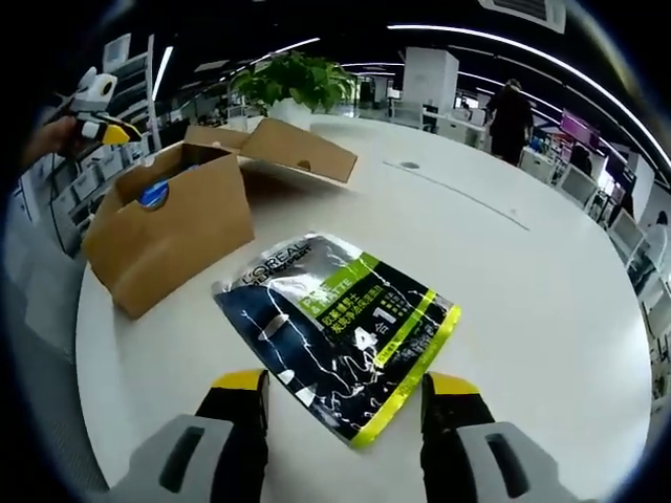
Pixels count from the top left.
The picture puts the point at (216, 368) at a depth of 12 cm.
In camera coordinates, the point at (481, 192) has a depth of 33 cm.
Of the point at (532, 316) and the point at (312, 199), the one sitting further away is the point at (312, 199).
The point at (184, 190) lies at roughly 13 cm from the camera.
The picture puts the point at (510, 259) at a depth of 20 cm.
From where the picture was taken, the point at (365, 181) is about 32 cm away.
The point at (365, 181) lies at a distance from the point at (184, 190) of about 25 cm.
